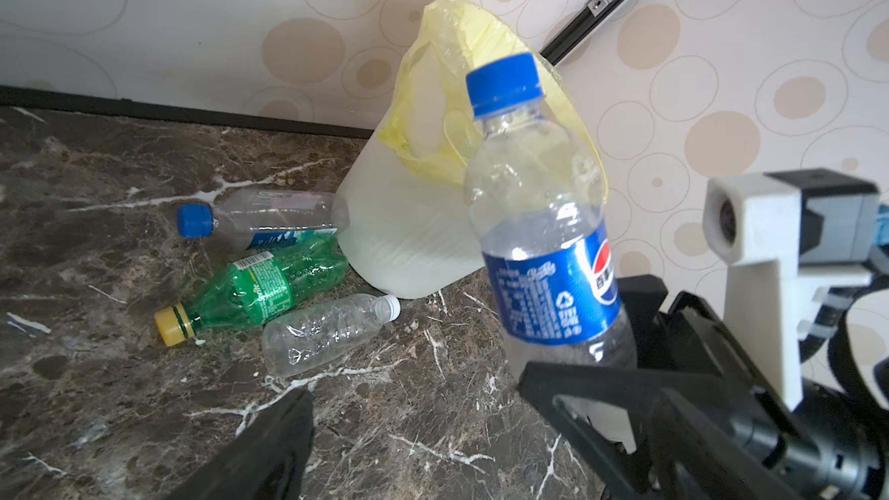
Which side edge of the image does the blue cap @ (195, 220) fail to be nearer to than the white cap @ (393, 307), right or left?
right
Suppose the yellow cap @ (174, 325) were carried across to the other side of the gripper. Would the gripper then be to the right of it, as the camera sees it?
no
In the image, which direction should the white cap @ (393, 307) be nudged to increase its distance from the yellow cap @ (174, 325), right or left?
right
